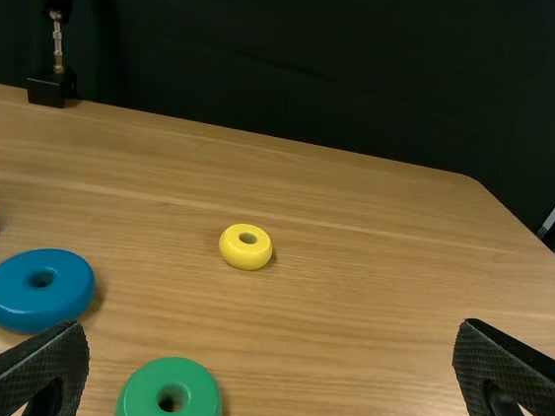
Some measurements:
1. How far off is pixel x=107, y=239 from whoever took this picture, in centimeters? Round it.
Looks like 33 centimeters.
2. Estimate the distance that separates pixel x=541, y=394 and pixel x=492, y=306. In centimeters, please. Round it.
Looks like 37 centimeters.
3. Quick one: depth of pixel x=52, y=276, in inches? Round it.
Looks like 10 inches.
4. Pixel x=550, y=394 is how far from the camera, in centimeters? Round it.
Estimated at 6 centimeters.
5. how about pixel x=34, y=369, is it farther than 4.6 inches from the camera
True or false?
false
